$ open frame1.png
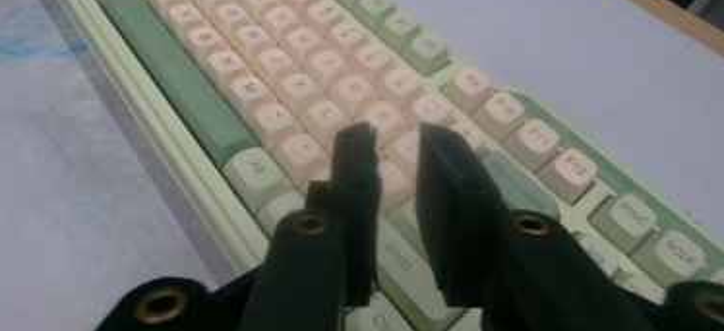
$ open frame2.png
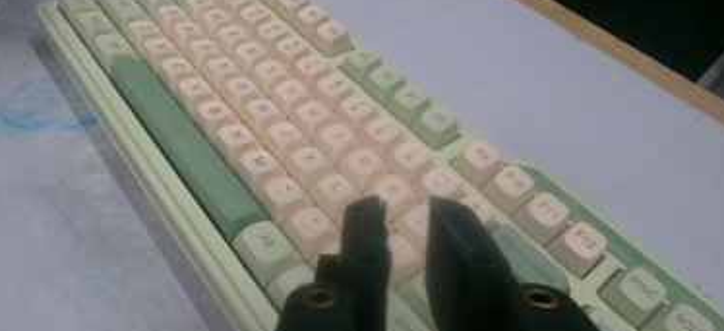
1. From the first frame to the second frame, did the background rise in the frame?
No
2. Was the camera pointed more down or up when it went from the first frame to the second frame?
Up
